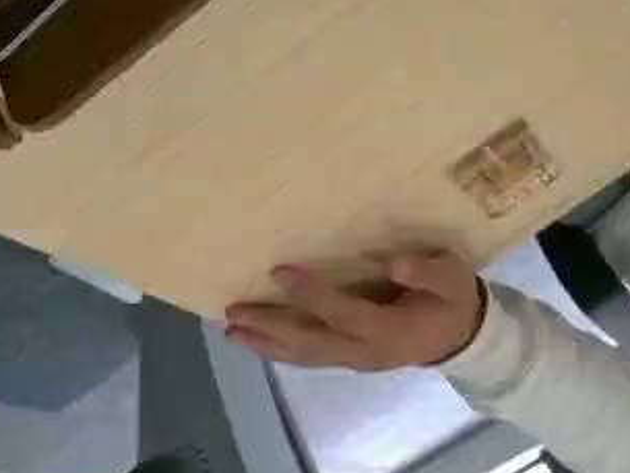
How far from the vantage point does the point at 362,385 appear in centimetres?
259.2

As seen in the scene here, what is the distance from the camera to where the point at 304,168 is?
1.556ft

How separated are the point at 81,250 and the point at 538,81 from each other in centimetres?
26.1

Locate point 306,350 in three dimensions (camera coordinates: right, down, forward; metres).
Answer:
(-0.006, 0.072, 0.562)

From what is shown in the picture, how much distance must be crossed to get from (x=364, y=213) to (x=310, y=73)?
0.432 ft

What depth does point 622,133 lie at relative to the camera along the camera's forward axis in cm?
57.9

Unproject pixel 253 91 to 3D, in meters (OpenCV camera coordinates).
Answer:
(-0.029, -0.066, 0.416)

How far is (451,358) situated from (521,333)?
0.194 ft

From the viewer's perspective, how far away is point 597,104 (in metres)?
0.541

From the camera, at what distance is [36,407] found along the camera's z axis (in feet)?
6.671

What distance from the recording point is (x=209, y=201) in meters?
0.465

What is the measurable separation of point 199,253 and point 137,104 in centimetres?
12.3

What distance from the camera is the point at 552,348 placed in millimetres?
649

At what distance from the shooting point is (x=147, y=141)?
0.414m

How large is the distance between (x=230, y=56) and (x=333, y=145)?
94 millimetres

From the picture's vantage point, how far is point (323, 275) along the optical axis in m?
0.563

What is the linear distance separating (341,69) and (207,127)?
69 millimetres

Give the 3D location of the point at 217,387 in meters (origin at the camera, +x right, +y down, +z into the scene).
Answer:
(-0.151, 0.234, 1.369)
